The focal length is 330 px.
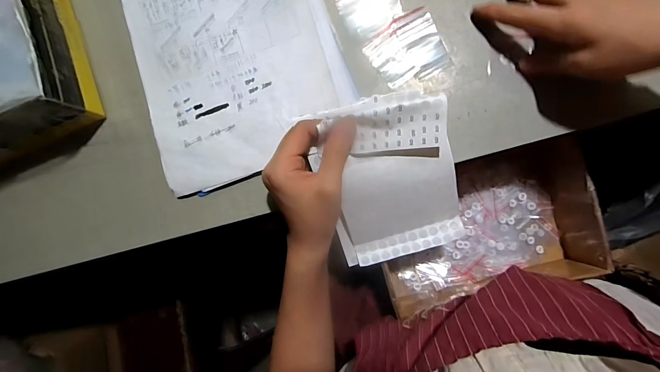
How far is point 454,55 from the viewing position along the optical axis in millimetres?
349

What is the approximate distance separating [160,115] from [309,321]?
28.5 cm

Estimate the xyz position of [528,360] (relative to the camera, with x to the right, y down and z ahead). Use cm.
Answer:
(13.3, 11.7, 21.9)

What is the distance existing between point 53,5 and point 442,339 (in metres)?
0.531

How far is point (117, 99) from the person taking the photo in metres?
0.390

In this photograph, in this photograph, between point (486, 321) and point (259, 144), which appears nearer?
point (486, 321)

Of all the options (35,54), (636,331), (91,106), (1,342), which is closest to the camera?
(636,331)

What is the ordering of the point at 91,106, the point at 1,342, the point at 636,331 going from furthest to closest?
the point at 1,342 > the point at 91,106 > the point at 636,331

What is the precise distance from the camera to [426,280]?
44.7cm

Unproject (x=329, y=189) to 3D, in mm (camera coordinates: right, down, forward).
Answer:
(0, 4, 292)

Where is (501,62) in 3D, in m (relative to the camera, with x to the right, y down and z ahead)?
(0.178, -0.127, 0.341)

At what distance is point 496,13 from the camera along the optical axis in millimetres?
323

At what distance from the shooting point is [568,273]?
0.431 meters

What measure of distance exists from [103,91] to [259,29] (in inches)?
8.12

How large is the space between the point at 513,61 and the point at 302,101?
222 mm

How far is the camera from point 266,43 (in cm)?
37.1

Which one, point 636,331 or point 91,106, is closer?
point 636,331

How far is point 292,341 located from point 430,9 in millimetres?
389

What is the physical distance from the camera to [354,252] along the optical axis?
0.386 m

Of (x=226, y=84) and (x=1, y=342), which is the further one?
(x=1, y=342)

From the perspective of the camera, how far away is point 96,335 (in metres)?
0.758

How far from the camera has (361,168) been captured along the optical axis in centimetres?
32.9

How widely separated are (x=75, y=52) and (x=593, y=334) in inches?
22.16
